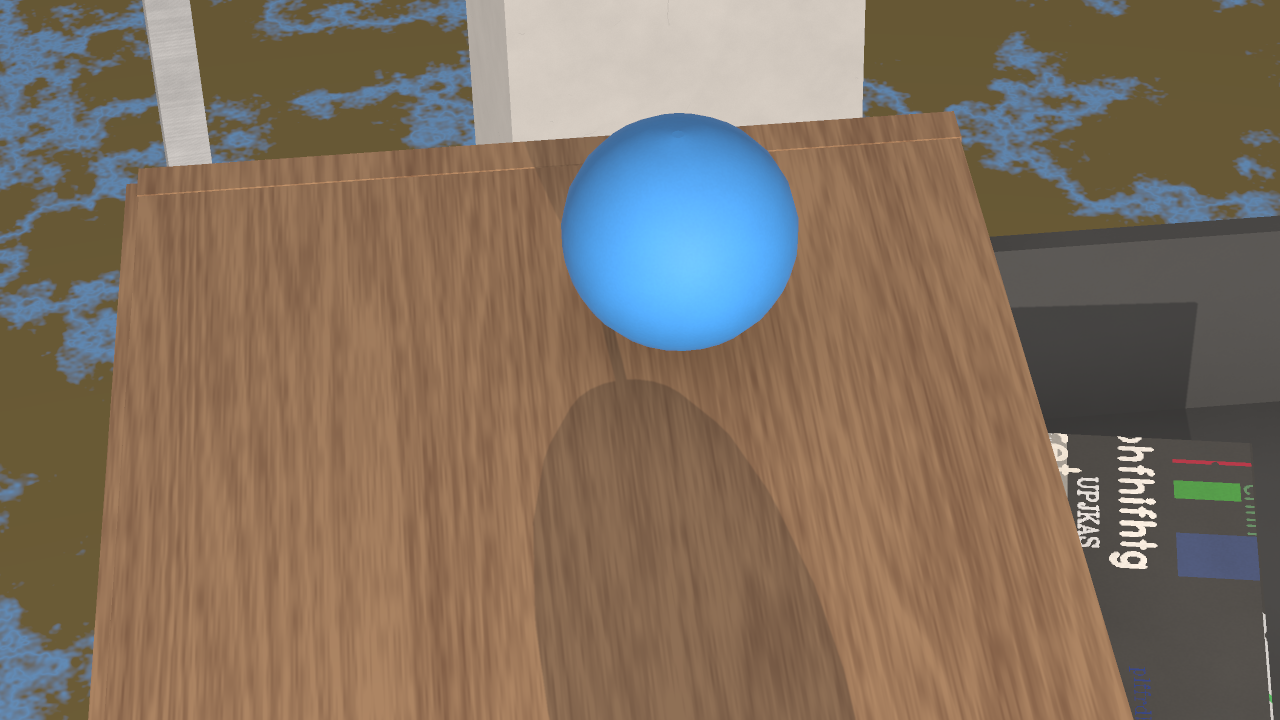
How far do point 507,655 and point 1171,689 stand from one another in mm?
175

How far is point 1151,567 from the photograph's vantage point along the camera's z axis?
0.831 m

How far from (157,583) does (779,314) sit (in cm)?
19.9

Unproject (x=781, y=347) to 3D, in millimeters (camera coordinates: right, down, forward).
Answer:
(40, -4, 864)

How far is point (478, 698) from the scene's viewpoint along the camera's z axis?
2.489 feet

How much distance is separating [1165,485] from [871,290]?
0.102 m

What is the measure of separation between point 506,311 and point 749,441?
9.1 cm

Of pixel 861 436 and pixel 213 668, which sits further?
pixel 861 436

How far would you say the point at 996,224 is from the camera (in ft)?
8.878

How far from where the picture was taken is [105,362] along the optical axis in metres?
2.584

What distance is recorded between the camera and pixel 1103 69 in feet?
9.490

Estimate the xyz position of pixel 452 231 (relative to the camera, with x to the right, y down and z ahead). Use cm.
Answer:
(-5.6, -3.9, 91.0)

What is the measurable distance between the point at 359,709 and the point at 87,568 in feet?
5.480

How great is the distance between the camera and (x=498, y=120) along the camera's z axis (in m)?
2.277

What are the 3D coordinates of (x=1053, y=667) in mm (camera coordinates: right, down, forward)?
(104, 77, 762)

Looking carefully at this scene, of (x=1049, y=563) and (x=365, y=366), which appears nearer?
(x=1049, y=563)

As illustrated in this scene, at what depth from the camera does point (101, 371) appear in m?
2.574

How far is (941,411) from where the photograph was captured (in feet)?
2.757

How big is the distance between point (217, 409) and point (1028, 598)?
0.233 m

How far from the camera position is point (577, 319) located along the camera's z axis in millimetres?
876
